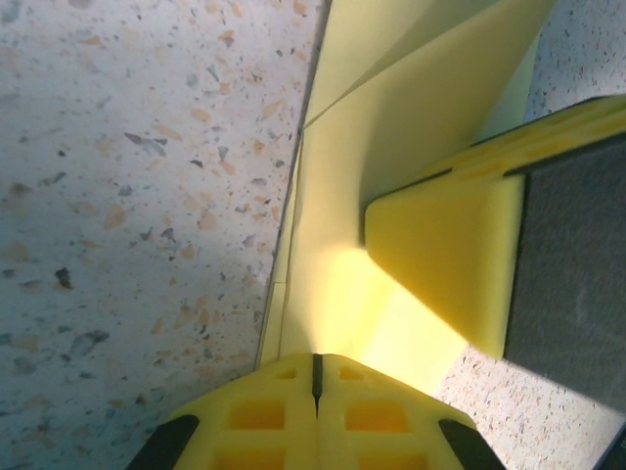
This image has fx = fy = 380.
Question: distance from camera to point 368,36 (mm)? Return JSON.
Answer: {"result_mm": 89}

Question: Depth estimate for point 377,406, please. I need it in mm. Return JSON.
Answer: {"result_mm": 71}

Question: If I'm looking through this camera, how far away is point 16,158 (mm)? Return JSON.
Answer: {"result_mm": 55}

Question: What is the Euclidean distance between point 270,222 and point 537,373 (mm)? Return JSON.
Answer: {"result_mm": 60}

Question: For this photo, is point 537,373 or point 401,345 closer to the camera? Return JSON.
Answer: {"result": "point 537,373"}

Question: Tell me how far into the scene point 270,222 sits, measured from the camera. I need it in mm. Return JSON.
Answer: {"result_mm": 82}

